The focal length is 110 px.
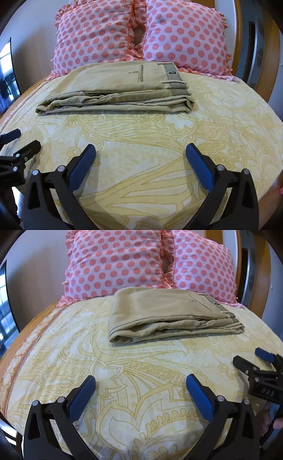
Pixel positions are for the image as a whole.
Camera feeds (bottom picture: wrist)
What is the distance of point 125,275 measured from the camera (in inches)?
13.82

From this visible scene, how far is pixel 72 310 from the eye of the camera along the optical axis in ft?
0.96

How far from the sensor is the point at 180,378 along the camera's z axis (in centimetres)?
11.7

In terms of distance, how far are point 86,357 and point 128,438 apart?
117 millimetres

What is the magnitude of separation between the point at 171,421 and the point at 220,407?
0.157ft

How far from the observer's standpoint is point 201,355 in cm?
14.4

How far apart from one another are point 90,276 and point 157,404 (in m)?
0.46

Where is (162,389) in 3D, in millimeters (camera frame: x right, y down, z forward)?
(23, 47, 107)

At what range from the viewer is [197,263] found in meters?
0.33

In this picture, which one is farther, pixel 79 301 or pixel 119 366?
pixel 79 301

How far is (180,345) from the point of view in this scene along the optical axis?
16.1 cm

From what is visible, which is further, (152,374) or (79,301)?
(79,301)

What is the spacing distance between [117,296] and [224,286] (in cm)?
49.9

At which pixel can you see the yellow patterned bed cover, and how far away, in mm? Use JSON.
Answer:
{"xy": [123, 371], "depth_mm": 126}

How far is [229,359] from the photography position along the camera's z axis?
0.14m

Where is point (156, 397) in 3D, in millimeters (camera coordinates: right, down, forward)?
(15, 53, 100)

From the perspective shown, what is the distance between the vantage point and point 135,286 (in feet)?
1.23

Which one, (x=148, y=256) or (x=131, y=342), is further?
(x=148, y=256)
